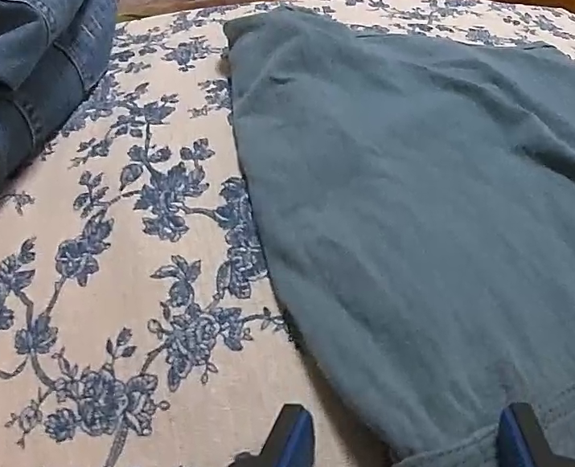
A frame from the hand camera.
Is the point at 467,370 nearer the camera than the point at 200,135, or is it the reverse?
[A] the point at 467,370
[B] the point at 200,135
A
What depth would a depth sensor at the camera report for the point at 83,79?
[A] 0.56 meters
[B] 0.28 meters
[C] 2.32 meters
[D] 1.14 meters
B
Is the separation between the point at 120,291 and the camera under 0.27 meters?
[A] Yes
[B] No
A
